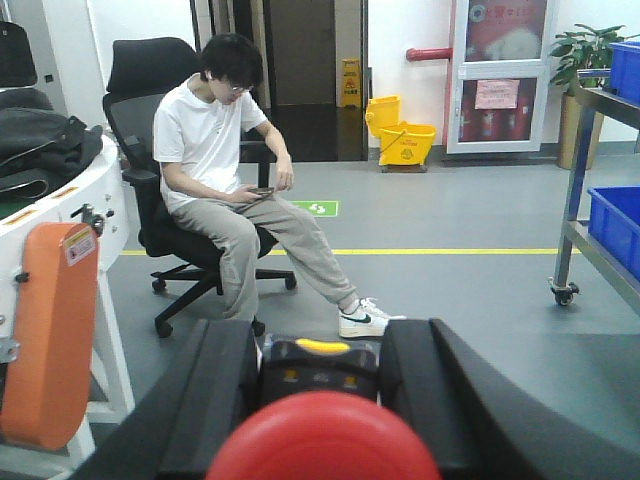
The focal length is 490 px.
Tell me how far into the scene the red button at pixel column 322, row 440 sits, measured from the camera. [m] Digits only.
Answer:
0.07
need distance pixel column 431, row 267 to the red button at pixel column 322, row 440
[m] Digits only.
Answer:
2.43
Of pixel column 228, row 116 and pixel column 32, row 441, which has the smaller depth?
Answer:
pixel column 32, row 441
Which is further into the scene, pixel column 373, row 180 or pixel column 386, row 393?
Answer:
pixel column 373, row 180
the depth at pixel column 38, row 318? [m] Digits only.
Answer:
0.94
